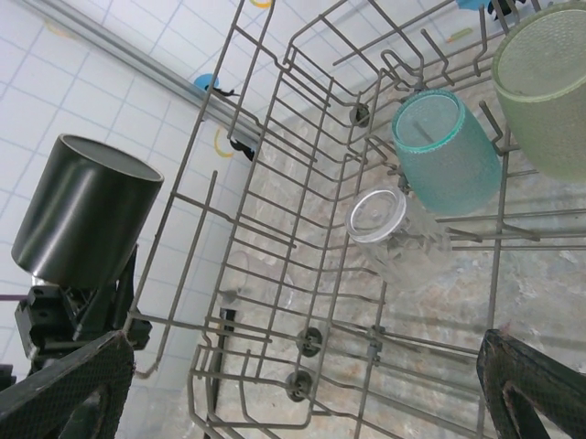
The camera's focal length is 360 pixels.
Prompt: How far must the jaws travel forward to reach the level of the pale green tumbler at (540, 59)? Round it. Spell it out.
Response: Six inches.

Prompt: How far away along the pointing direction is the teal tumbler at (450, 165) from the gripper fingertips? Round it. Spell it out.
Response: Seven inches.

Prompt: how much further forward from fingertips to the dish rack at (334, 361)
Round it. Spell it out.
Response: Nine inches.

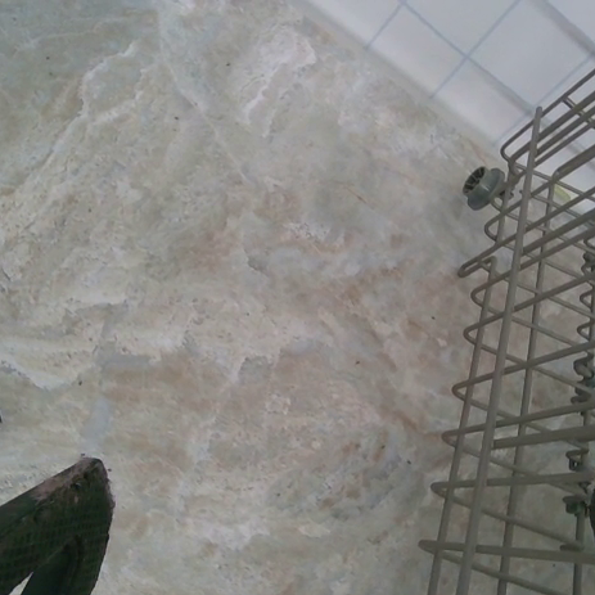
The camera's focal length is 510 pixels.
Prompt: How far must the jaws travel forward to reach the level of the dish rack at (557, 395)? Round it. Spell it out.
Response: Ten inches.

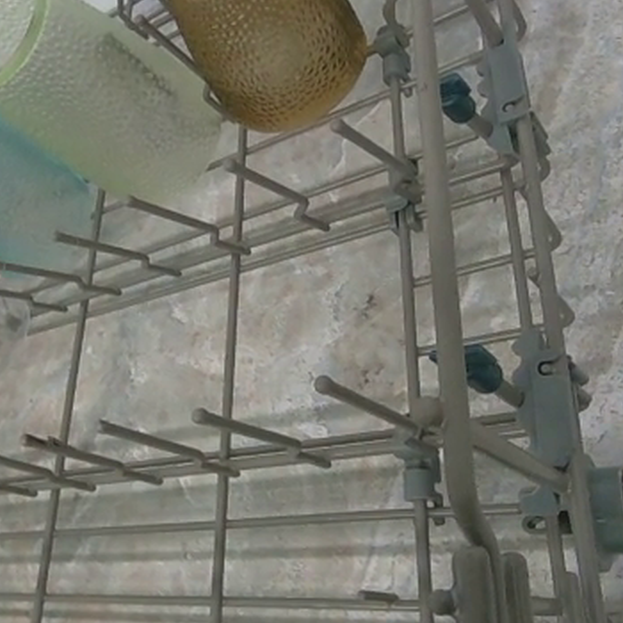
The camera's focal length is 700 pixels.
Prompt: How far must the jaws travel forward to reach the level of the amber tumbler? Round it. Spell it out.
Response: Eight inches.

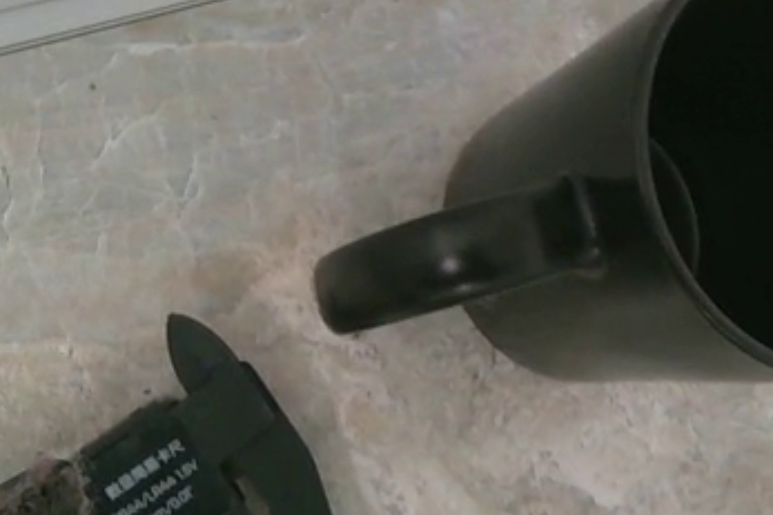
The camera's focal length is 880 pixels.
Prompt: How far must the jaws travel forward to reach the level of the black mug? Round it. Spell it out.
Response: Five inches.

